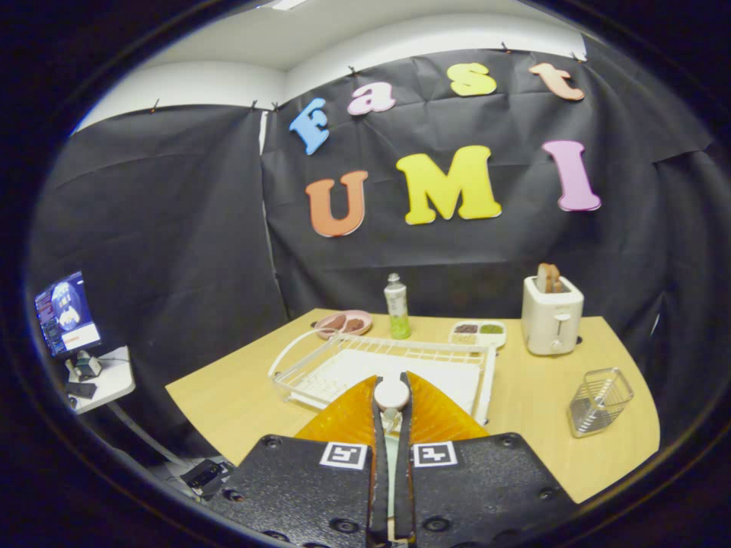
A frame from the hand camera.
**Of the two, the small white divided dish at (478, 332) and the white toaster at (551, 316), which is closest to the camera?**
white toaster

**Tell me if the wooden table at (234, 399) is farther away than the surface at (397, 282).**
no

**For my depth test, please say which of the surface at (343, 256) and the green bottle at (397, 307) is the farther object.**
surface at (343, 256)

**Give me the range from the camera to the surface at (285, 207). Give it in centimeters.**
106.5

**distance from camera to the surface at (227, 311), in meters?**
0.954

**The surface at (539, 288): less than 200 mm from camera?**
no

